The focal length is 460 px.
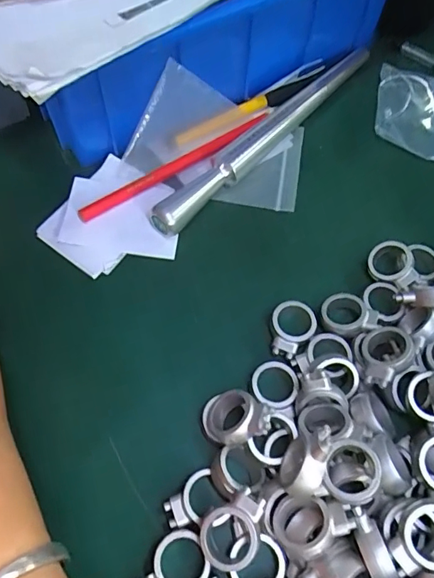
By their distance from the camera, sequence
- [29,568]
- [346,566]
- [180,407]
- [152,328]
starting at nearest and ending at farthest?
[29,568] → [346,566] → [180,407] → [152,328]

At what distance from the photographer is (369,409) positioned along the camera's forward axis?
0.769 ft

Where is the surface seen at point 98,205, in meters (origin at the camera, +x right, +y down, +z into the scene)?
(-0.077, -0.054, 0.299)

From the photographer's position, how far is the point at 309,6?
0.311 meters

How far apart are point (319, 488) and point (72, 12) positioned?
293 millimetres

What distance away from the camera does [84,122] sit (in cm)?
30.6

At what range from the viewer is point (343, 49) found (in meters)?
0.368

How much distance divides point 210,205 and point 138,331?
0.097 metres

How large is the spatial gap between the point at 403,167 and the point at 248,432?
0.788 feet

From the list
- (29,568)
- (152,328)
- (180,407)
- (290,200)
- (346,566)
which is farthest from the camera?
(290,200)

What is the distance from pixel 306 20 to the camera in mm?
319

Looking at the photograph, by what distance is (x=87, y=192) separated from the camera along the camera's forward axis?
307 mm

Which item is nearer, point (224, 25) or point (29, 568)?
point (29, 568)

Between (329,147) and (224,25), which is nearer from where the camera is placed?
(224,25)

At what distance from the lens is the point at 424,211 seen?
34.5 cm

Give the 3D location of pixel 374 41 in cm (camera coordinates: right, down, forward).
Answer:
(12.8, -20.2, 37.7)

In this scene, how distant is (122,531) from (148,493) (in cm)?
2.0

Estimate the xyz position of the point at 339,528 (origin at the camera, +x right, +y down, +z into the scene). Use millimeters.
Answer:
(52, 101, 196)

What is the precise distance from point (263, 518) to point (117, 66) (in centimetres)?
24.6

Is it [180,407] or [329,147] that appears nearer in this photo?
[180,407]

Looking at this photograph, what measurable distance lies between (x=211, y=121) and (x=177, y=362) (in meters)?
0.179

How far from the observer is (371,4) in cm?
35.0

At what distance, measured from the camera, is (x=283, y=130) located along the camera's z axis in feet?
1.095
